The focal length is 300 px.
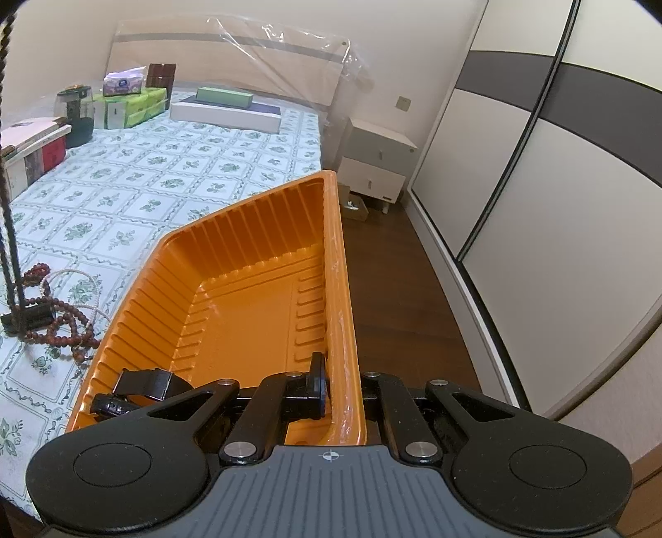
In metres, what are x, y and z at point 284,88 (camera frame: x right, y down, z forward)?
(-0.277, -1.162, 1.543)

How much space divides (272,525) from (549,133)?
4.430 ft

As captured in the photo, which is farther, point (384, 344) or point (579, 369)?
point (384, 344)

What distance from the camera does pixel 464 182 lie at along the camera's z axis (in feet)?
4.698

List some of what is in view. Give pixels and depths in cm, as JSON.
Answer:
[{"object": "bedspread", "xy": [173, 165], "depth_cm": 54.4}, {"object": "orange tray", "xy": [265, 265], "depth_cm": 28.7}]

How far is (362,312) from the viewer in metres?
1.183

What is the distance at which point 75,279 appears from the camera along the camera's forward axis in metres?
0.272

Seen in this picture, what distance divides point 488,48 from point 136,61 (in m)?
2.135

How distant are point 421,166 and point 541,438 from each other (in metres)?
2.133

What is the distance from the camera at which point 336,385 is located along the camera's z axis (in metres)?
0.102

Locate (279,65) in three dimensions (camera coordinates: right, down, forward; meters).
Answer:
(-0.299, -1.288, 1.452)

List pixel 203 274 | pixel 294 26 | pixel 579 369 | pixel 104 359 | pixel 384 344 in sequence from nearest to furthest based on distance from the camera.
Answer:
pixel 104 359 → pixel 203 274 → pixel 579 369 → pixel 384 344 → pixel 294 26

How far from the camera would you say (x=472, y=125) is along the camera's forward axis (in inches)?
54.24

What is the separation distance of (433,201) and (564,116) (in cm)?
98.1

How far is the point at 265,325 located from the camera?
22.9 cm

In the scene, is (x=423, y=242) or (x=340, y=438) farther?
(x=423, y=242)

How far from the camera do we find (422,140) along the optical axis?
1.881 meters

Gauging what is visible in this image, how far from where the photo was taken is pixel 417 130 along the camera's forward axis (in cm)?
184.4
